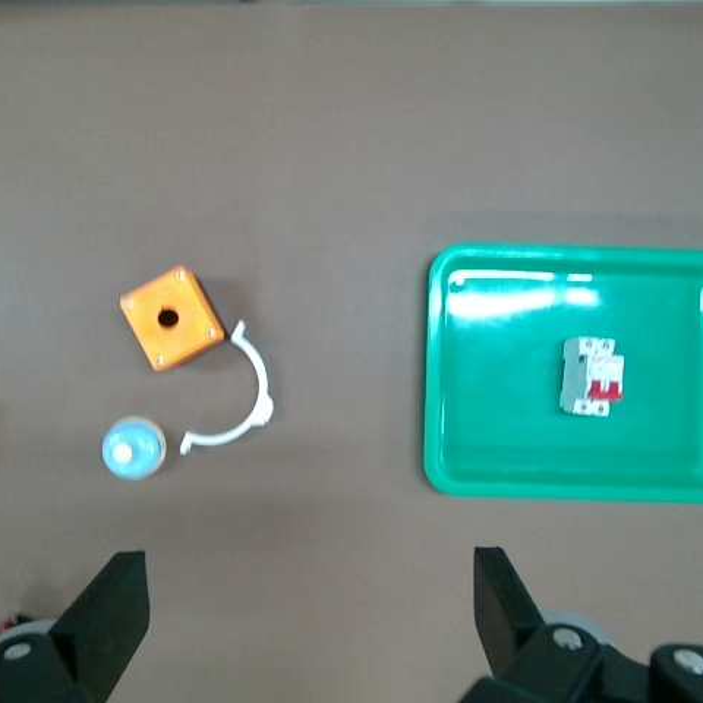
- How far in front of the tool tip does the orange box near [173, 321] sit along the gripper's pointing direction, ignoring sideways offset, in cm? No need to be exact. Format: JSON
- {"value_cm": 41}
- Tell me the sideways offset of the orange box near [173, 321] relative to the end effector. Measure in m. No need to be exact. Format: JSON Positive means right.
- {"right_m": -0.16}
